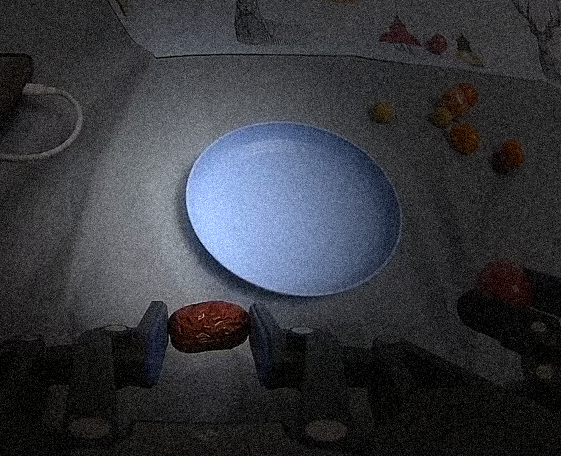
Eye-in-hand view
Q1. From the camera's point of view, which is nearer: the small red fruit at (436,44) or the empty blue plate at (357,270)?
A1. The empty blue plate

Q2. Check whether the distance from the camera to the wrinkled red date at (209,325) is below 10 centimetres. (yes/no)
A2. No

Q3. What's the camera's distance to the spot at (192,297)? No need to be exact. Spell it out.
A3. Thirty-one centimetres

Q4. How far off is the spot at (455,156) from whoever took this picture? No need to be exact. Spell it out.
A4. Forty-six centimetres

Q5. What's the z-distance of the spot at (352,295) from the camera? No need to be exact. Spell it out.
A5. Thirty-four centimetres

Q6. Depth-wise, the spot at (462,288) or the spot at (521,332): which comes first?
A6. The spot at (521,332)

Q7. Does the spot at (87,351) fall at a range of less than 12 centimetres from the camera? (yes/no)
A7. Yes

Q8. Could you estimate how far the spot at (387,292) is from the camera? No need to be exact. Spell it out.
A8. Thirty-four centimetres

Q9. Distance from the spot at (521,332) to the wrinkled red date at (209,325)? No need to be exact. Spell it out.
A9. Thirteen centimetres

